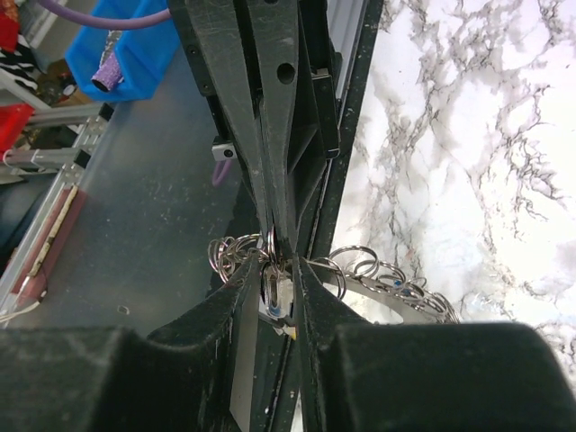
How far into the scene is point (61, 405), counting from the camera?
Answer: Around 3.0 cm
Hey, which is nearer the camera, point (165, 338) or point (366, 177)?
Answer: Point (165, 338)
From the camera, how far is point (437, 85)?
Answer: Around 46.4 cm
How far into the scene is point (384, 82), counting from the camera?
Answer: Around 50.0 cm
What's the length of the vector from point (437, 85) to point (366, 177)?
Answer: Around 16.0 cm
How far off is point (16, 384) from whoever took this picture?
Answer: Around 3.1 cm
